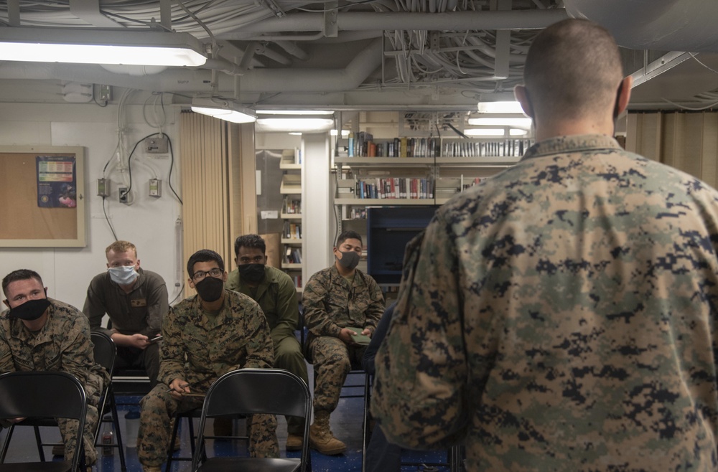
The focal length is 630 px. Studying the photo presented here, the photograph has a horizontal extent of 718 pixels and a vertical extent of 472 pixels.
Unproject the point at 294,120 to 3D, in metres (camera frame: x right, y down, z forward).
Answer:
(-0.70, -1.24, 6.84)

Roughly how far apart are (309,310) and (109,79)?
3.11m

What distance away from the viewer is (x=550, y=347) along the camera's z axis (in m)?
1.01

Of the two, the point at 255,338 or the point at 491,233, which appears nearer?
the point at 491,233

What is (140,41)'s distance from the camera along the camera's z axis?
3168mm

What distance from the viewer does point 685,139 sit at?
656cm

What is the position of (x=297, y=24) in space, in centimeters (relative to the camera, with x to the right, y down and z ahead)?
(-44, -151, 453)

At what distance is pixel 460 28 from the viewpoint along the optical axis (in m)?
4.25

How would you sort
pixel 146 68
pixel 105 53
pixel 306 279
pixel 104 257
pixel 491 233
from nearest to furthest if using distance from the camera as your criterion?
pixel 491 233
pixel 105 53
pixel 146 68
pixel 104 257
pixel 306 279

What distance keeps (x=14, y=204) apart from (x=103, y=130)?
47.9 inches

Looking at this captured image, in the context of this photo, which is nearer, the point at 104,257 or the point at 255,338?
the point at 255,338

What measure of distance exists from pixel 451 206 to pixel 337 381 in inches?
125

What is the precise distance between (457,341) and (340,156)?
6166 millimetres

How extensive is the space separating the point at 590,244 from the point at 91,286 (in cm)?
445

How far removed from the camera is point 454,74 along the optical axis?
5.96 metres

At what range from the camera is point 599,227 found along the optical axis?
1.00 meters

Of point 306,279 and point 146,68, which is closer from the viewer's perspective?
point 146,68

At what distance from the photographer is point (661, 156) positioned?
6.60 metres

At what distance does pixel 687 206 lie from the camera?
101 cm

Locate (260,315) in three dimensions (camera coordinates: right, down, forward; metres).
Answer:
(-0.58, 0.47, 3.77)

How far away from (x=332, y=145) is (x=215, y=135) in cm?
202

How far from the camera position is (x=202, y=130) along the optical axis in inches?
272

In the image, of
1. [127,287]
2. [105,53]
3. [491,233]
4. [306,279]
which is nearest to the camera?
[491,233]
